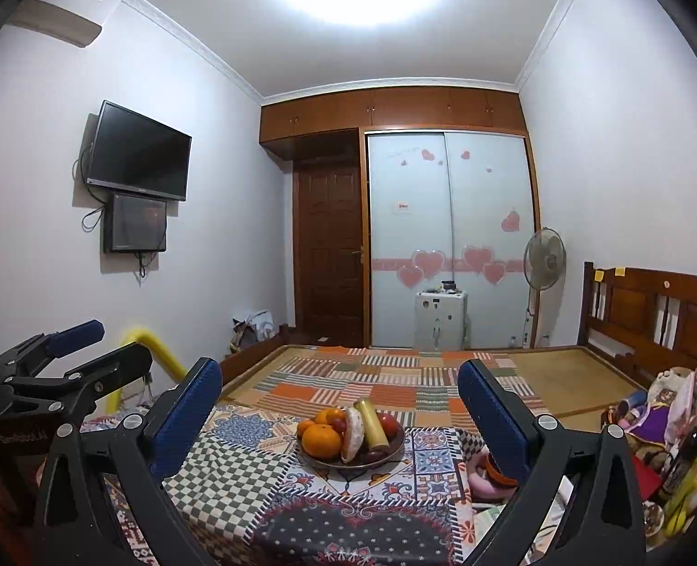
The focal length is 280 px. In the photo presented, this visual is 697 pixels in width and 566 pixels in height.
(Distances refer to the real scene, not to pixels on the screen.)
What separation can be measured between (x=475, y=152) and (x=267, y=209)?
2.079m

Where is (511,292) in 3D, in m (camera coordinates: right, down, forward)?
(1.381, 0.076, 2.116)

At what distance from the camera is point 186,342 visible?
5.266 feet

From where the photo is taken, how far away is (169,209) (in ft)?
4.731

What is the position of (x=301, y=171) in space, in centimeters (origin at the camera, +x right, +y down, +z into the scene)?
(-54.0, -129.9, 308.6)

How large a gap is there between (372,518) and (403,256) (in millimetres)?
2169

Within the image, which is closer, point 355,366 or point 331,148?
point 355,366

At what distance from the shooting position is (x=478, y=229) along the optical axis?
215.7 centimetres

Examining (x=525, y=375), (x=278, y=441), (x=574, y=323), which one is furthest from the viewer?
(x=574, y=323)

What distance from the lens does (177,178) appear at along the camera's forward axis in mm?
1380

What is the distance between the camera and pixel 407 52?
167.7 cm

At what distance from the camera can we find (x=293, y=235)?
316.3cm

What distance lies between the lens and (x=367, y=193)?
233.0 cm

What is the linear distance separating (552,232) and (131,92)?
9.083 ft

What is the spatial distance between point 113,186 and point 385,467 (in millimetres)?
1493

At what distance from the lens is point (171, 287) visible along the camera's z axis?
1486 millimetres

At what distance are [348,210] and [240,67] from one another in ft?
6.067

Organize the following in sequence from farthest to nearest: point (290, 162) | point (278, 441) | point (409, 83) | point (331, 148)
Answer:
point (290, 162), point (331, 148), point (409, 83), point (278, 441)

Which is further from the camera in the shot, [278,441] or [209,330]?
[209,330]

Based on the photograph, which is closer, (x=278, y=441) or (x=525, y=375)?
(x=278, y=441)

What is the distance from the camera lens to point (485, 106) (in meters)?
1.988

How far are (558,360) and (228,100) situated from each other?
296.8 cm

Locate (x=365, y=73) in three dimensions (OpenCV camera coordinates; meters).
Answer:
(0.175, -1.880, 2.033)
